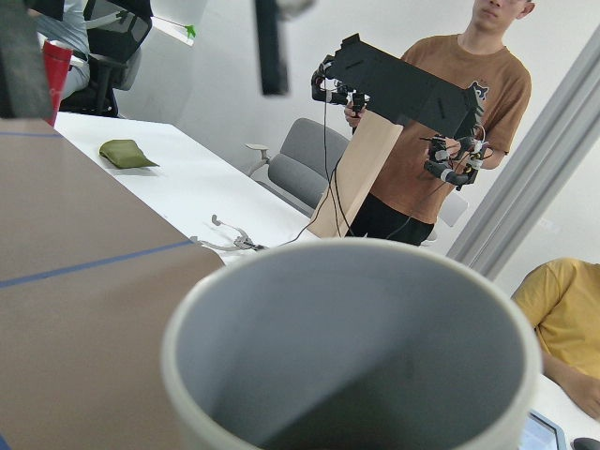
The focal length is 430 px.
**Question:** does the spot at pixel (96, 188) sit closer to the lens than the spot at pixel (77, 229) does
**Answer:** no

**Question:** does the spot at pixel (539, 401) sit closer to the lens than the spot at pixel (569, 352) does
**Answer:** yes

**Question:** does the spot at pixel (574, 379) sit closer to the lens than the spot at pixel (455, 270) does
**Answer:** no

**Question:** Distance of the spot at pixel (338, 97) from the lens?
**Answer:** 49.7 in

